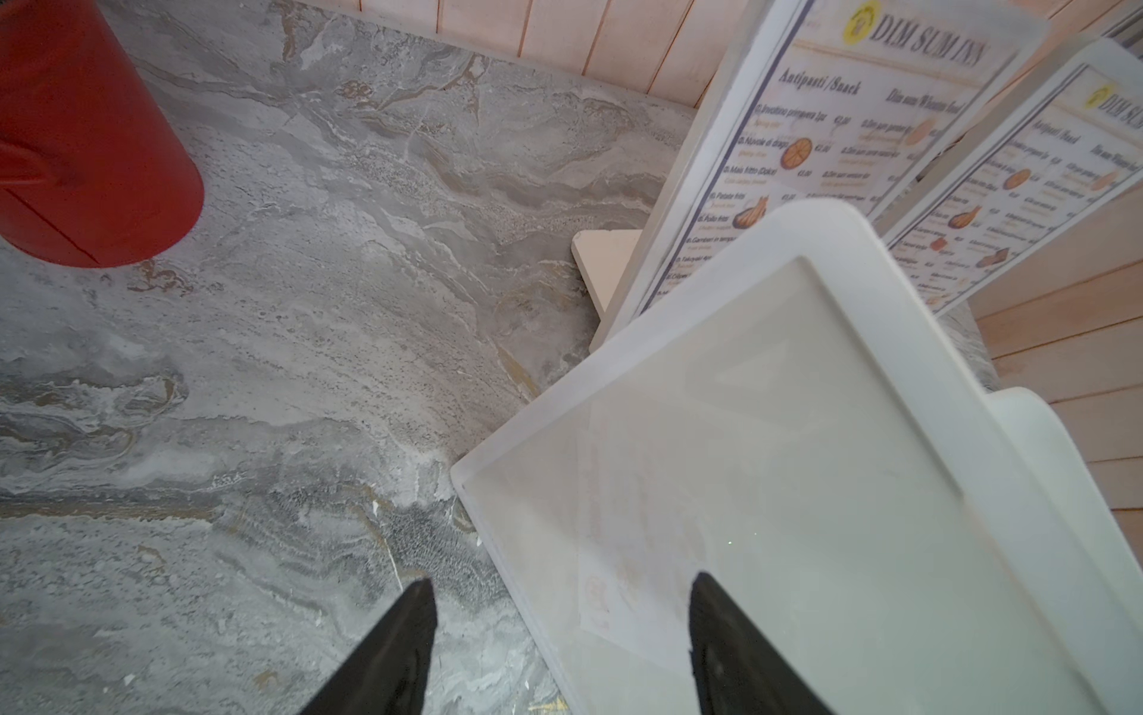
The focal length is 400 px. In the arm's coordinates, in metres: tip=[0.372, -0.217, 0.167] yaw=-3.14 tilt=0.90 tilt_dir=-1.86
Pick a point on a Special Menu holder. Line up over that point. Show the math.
Special Menu holder: at (990, 182)
Spot straight below the gripper: (472, 559)
Gap right in the image ~ 0.310 m
Gap up in the image ~ 0.220 m
Image right, in the arm's axes = (cos(yaw), sin(yaw)) = (cos(-3.14), sin(-3.14)) = (-1.000, -0.002)
Image up, in the arm's axes = (-sin(yaw), cos(yaw)) = (0.002, -1.000)
Move = gap right * image right + gap up * image up = 0.310 * (-1.000, -0.002) + 0.220 * (0.002, -1.000) = (-0.310, -0.221) m
Goal = tip + move = (0.372, -0.217) + (-0.310, -0.221) = (0.062, -0.438) m
Length of the move = sqrt((-0.310)**2 + (-0.221)**2) = 0.381 m
Already lined up (within 0.02 m)? 0.381 >= 0.02, so no
